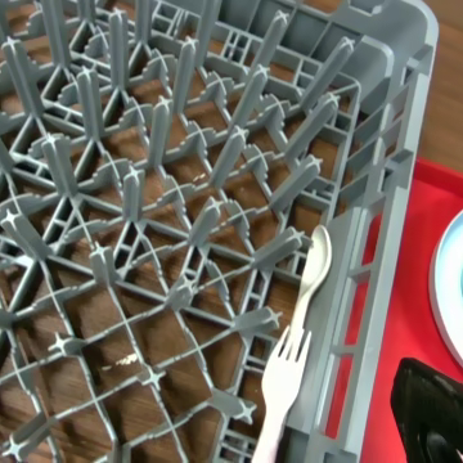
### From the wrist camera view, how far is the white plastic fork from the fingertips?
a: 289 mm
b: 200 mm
b

